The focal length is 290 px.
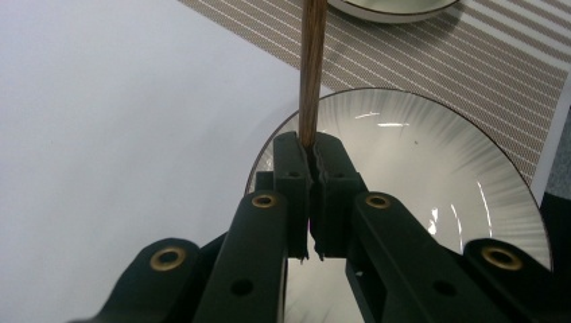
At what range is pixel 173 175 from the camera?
0.212m

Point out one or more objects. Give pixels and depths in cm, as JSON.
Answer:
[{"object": "chopstick", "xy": [313, 69], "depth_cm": 8.9}]

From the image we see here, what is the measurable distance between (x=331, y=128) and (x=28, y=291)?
0.220 m

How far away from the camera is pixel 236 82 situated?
244 millimetres

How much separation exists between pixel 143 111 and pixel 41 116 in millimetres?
76

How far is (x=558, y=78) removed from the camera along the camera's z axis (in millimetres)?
270

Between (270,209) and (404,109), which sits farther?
(404,109)

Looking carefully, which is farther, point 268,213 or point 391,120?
point 391,120

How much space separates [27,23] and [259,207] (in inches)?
12.20

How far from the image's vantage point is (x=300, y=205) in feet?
0.275

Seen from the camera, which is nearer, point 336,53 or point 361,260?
point 361,260

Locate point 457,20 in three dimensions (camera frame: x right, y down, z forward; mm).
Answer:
(170, -139, 286)

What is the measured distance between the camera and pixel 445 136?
0.207 meters

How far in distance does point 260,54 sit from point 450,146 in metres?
0.170

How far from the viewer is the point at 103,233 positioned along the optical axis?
0.194 meters

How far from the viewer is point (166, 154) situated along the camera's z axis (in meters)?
0.218

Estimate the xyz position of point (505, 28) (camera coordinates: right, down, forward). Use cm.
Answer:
(21.9, -13.1, 28.7)

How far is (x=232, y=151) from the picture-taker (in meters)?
0.222
